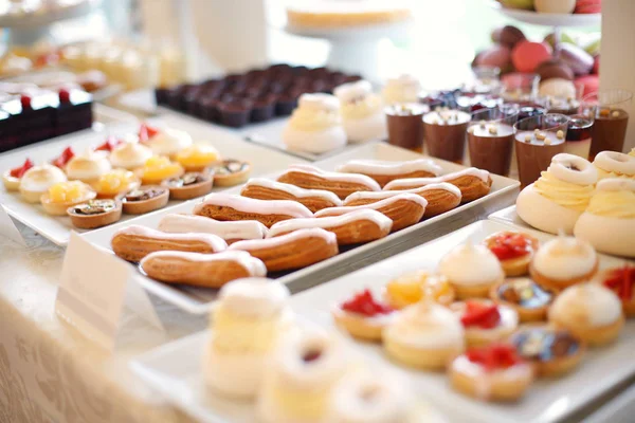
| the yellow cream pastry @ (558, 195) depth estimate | 86 centimeters. |
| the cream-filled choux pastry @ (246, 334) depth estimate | 69 centimeters. |
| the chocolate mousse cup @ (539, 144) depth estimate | 94 centimeters. |
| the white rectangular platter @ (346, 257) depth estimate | 83 centimeters. |
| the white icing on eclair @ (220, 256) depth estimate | 82 centimeters. |
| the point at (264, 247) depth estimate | 84 centimeters. |
